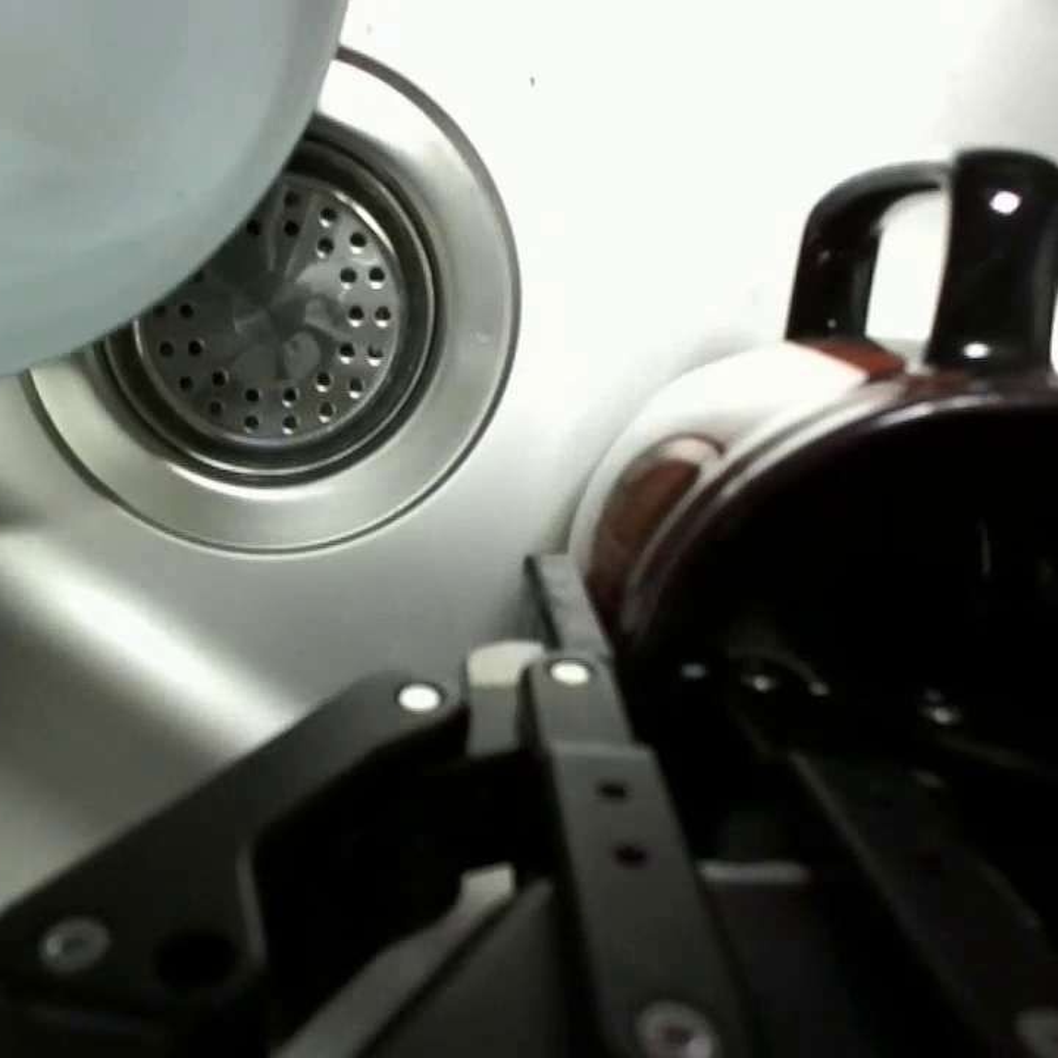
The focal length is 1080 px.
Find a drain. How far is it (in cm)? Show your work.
Position in the image: (268, 416)
Opposite edges: (147, 520), (483, 170)
Apparent size = √((483 - 147)² + (520 - 170)²) = 485 px
Real size ≈ 11.7 cm
Depth = focal length · real size / apparent size = 1080 · 11.7 / 485 = 26.1 cm
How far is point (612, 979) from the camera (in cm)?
7.4
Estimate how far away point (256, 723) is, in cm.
27.0
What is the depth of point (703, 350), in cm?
26.1
